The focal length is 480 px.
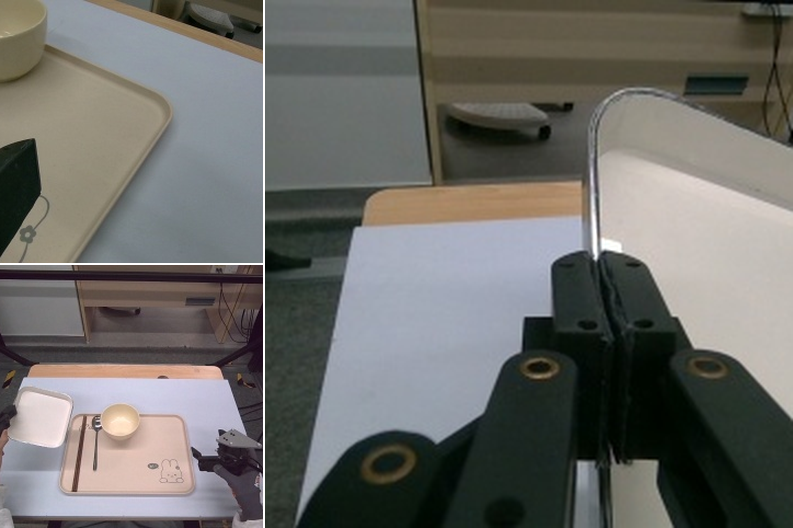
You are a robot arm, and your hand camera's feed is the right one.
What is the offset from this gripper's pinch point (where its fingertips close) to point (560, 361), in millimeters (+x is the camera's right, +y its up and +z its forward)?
(-9, -8, -40)

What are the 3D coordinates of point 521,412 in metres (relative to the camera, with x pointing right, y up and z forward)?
(-0.001, -0.020, 0.063)

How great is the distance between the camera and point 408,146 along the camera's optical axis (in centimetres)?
140.0

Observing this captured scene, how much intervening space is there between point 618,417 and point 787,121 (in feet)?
5.96

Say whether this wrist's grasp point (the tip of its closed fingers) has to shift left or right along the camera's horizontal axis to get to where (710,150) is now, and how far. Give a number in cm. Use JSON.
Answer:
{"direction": "right", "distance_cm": 6.8}

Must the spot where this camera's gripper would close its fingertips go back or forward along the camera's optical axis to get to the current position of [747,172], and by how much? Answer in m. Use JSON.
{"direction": "forward", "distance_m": 0.105}

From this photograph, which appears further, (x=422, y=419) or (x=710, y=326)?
(x=422, y=419)

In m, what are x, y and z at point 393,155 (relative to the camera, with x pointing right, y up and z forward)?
(-0.393, 0.317, 1.407)

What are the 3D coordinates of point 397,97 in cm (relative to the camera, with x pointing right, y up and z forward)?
(-35.5, 45.2, 131.0)

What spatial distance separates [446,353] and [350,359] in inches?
2.27

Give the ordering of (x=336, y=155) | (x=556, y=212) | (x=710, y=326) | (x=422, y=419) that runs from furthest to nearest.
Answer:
1. (x=336, y=155)
2. (x=556, y=212)
3. (x=422, y=419)
4. (x=710, y=326)

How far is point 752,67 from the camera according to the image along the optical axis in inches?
56.92

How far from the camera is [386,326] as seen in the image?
31.5 cm

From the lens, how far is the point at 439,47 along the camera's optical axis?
1.30 m

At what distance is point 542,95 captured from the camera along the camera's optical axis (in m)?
1.44

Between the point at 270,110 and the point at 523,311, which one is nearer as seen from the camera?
the point at 523,311

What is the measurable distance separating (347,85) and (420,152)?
0.854 feet

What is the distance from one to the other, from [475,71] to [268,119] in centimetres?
57.0

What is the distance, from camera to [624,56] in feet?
4.54

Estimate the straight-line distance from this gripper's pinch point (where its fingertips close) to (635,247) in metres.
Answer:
0.08

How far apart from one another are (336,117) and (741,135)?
1.31m

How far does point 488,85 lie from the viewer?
1393 mm

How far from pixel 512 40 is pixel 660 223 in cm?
127.9

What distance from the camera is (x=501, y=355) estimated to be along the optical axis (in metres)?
0.30

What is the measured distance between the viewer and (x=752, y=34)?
1.38 m

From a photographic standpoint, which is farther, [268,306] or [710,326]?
[268,306]

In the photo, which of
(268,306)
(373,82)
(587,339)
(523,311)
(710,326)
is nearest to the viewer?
(587,339)
